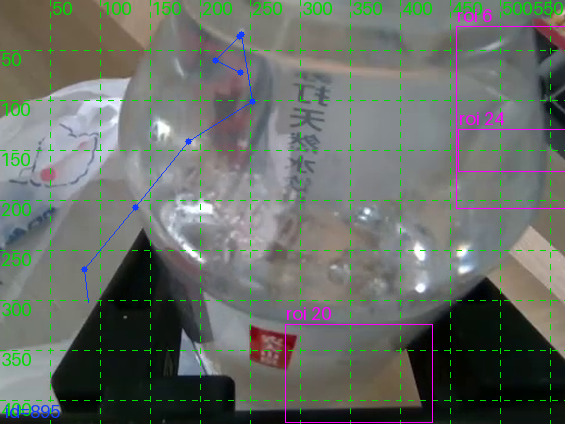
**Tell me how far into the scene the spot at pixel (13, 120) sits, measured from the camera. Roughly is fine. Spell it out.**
Thirty-two centimetres

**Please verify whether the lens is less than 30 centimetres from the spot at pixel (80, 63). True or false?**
False

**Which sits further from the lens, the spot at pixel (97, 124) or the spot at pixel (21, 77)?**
The spot at pixel (21, 77)

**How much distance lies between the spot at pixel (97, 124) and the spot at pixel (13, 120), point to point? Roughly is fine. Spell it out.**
Seven centimetres

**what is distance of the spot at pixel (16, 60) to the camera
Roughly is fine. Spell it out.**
Forty-five centimetres

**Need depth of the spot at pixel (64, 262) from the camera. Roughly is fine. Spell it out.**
Thirty-five centimetres

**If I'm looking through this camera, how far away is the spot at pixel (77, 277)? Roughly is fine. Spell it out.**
Thirty-four centimetres

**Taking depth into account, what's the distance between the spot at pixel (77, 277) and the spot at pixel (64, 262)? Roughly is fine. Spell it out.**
Two centimetres

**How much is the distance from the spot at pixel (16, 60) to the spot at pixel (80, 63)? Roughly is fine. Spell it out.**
Eight centimetres

